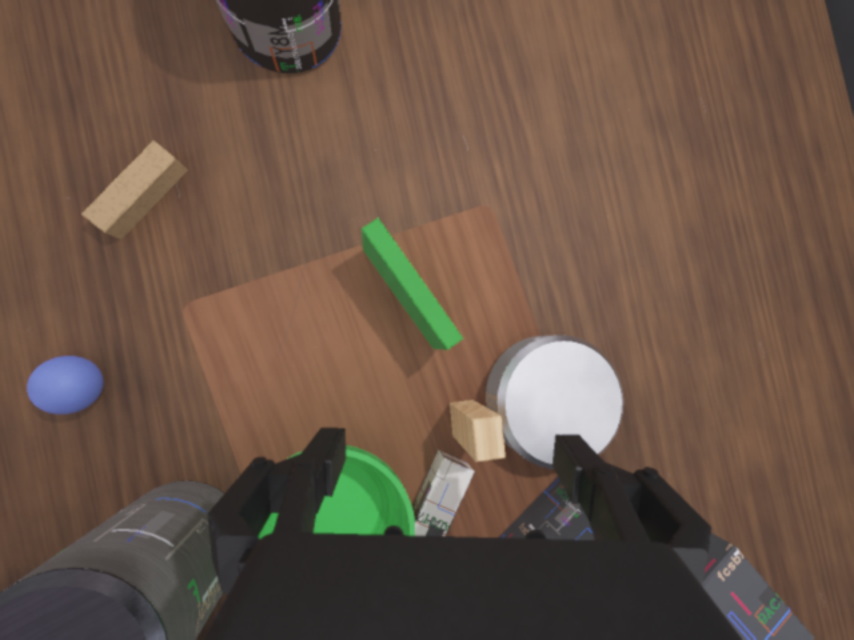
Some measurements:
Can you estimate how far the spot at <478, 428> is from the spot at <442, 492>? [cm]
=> 7
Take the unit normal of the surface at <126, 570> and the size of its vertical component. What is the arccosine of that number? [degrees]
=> 90
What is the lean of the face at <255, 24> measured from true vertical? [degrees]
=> 0
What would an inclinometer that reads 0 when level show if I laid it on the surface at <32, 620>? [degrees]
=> 0
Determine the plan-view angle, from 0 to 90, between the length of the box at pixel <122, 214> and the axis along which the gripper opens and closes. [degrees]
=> 53
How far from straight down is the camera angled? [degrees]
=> 8
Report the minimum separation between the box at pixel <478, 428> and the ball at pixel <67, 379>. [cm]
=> 21
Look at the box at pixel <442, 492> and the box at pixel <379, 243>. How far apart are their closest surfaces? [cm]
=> 7
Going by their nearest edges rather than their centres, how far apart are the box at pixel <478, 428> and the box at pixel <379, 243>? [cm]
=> 4
